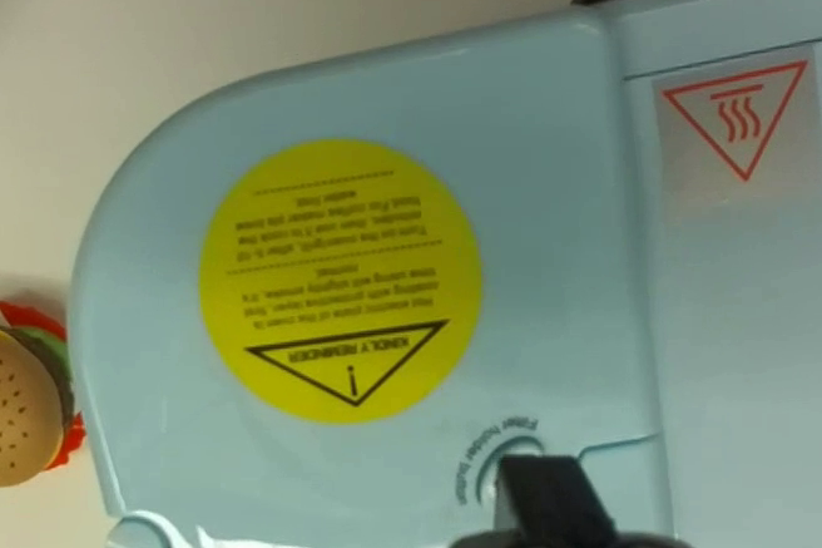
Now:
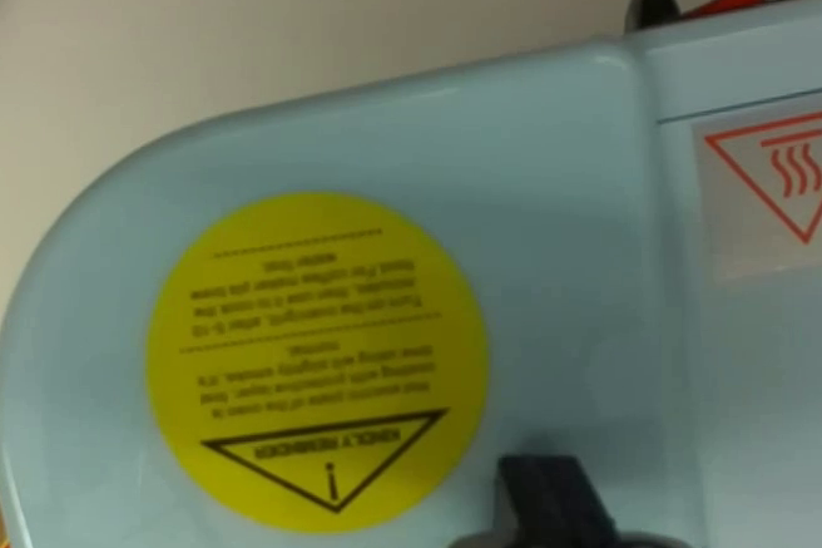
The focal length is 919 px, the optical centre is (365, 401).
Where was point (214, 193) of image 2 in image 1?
[255, 141]
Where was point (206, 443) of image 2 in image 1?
[248, 349]
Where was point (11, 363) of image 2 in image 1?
[86, 285]
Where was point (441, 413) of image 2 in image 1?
[443, 323]
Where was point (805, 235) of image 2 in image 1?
[745, 174]
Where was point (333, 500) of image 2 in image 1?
[354, 396]
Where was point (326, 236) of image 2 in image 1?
[347, 176]
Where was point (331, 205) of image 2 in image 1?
[352, 150]
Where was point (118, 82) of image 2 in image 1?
[146, 32]
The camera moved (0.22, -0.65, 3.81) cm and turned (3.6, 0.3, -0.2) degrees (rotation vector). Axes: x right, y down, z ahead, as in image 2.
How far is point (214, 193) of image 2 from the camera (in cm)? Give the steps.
Match in image 1: (255, 141)
Lens distortion: small
Corrected for the turn = (255, 141) rotated by (-3.6, -0.3, 0.2) degrees = (253, 202)
Shift in x = 253 - 214 = 39 px
Pixels from centre = 253 - 365 = -112 px
Depth = (focal length · move right - pixels from centre · move ahead) / shift = (919 · 0.22 - (-112) · 3.81) / 39 = (202.18 - (-426.72)) / 39 = 628.9 / 39 = 16.1 cm
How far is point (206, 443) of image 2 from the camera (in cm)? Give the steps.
Match in image 1: (248, 349)
Lens distortion: small
Corrected for the turn = (248, 349) rotated by (-3.6, -0.3, 0.2) degrees = (243, 406)
Shift in x = 243 - 206 = 37 px
Pixels from centre = 243 - 365 = -122 px
Depth = (focal length · move right - pixels from centre · move ahead) / shift = (919 · 0.22 - (-122) · 3.81) / 37 = (202.18 - (-464.82)) / 37 = 667 / 37 = 18.0 cm
